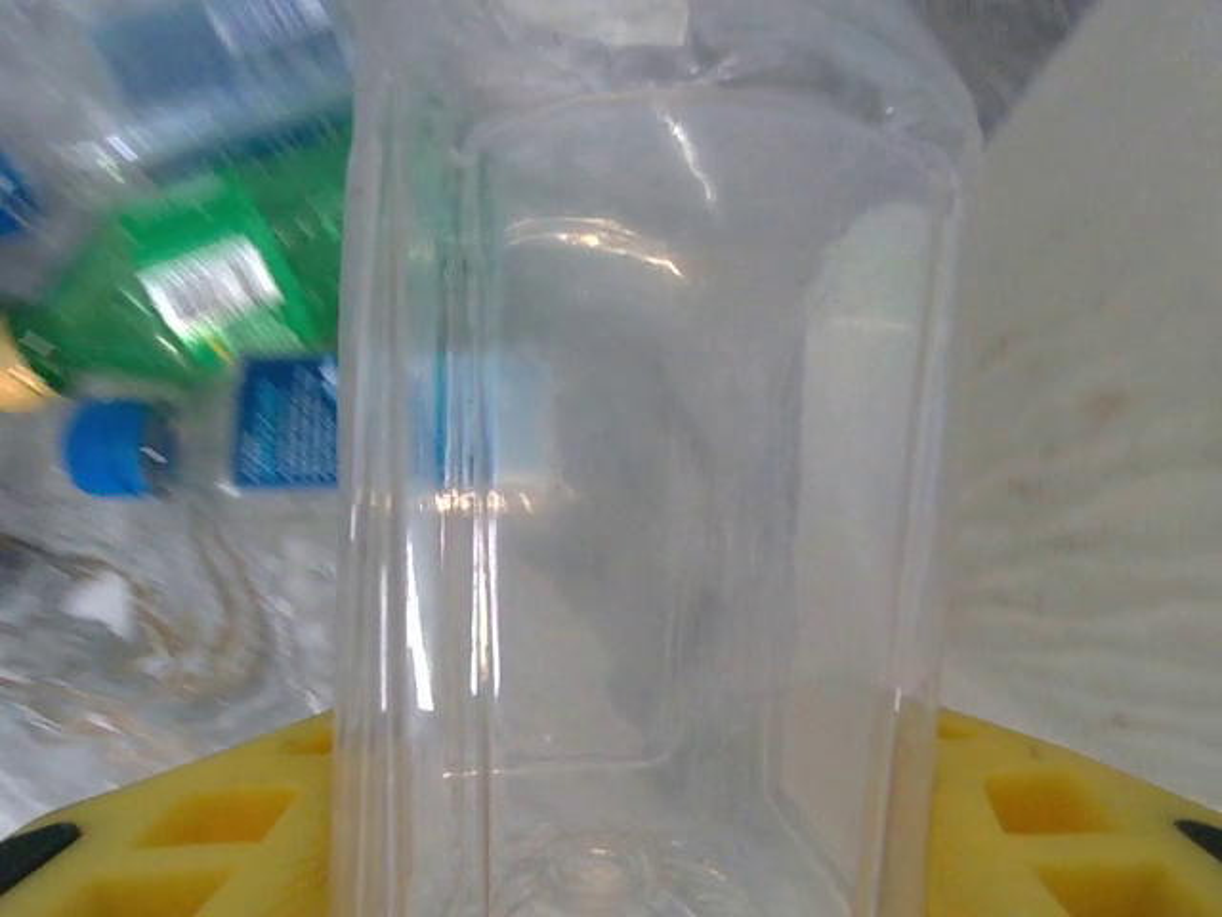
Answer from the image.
If this photo were rotated 180 degrees, would the green bottle at <197, 277> end up left of centre? -> no
If the green bottle at <197, 277> were pushed directly toward the centre of the photo, which way would it move in the image, left or right? -> right
